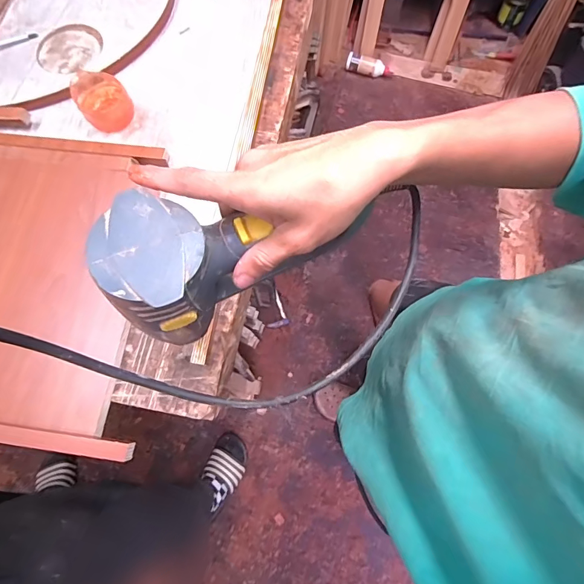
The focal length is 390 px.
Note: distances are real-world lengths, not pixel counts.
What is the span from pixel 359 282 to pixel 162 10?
99.6 cm

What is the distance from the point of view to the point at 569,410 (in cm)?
22.9

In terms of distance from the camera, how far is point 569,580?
0.195 m

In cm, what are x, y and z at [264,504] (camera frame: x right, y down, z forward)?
(-8.1, 62.1, 122.3)

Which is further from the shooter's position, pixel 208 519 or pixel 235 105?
pixel 208 519

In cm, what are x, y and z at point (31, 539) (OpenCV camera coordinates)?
(-37.7, 35.4, 61.0)

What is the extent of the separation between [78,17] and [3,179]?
1.130 ft

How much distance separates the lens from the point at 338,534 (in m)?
1.203

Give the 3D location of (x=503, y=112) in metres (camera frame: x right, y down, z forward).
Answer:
(0.150, -0.128, 0.267)

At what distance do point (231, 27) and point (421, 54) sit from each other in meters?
1.288

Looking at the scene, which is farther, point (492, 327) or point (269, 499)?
point (269, 499)

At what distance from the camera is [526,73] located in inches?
57.95

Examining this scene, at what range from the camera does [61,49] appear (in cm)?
66.6

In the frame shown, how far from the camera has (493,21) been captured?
159.8cm

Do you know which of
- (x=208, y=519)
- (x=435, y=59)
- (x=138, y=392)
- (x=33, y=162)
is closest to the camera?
(x=138, y=392)

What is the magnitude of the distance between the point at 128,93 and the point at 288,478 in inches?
44.35

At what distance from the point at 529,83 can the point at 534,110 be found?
158.8 cm

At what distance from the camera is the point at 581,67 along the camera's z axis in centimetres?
144.3

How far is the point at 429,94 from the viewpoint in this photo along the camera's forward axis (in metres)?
1.572

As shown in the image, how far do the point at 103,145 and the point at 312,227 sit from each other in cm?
47.7

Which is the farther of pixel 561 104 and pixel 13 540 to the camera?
pixel 13 540

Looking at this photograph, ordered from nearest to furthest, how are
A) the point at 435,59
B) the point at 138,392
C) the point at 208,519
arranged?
the point at 138,392, the point at 208,519, the point at 435,59

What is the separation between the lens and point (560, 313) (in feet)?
0.978
